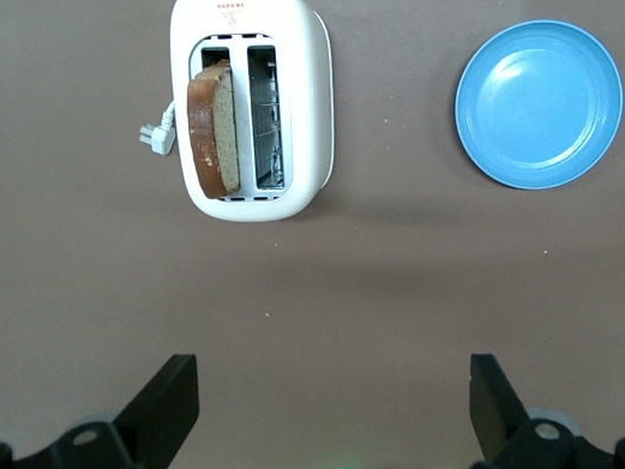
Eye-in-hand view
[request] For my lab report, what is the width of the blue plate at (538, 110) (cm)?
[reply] 19.5 cm
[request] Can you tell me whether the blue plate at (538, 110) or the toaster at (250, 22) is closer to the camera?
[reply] the toaster
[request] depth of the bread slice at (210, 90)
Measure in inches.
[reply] 14.0 in
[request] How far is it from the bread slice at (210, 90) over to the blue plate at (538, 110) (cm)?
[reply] 39.1 cm
